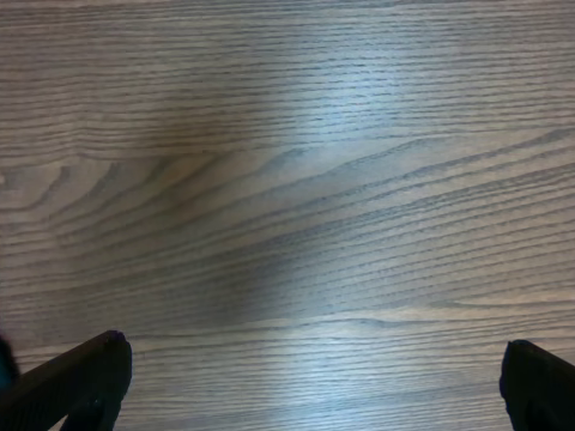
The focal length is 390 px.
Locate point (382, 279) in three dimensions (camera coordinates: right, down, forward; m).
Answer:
(0.068, 0.046, 0.273)

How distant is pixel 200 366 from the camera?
0.287 metres

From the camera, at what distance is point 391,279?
273 millimetres

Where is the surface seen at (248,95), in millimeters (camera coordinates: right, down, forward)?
(-24, -75, 245)

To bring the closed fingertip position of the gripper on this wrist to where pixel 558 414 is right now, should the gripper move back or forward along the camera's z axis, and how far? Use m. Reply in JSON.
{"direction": "back", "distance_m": 0.025}

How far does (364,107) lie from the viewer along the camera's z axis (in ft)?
0.809

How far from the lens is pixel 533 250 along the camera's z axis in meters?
0.269

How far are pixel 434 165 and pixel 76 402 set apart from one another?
0.774 feet

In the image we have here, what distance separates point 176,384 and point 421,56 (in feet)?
0.929

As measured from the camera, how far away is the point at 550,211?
262mm

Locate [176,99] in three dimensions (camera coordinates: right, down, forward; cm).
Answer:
(-6.8, -7.1, 24.6)

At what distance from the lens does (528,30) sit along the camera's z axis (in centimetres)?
23.6

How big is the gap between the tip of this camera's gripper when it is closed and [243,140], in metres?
0.180

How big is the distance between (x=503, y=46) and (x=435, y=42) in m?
0.045

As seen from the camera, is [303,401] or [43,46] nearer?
[43,46]

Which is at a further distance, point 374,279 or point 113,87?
point 374,279

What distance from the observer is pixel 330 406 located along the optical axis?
0.971 feet

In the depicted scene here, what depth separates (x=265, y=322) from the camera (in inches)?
11.01

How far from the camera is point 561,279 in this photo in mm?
274

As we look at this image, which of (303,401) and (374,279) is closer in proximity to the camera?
(374,279)

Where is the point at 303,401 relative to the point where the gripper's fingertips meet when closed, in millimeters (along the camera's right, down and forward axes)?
(6, 108, 200)

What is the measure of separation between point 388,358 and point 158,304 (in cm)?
17.2

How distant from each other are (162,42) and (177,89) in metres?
0.028

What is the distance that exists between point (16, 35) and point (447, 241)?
29.8cm

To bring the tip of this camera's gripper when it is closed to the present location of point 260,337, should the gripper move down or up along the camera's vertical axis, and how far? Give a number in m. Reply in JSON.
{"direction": "down", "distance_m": 0.053}
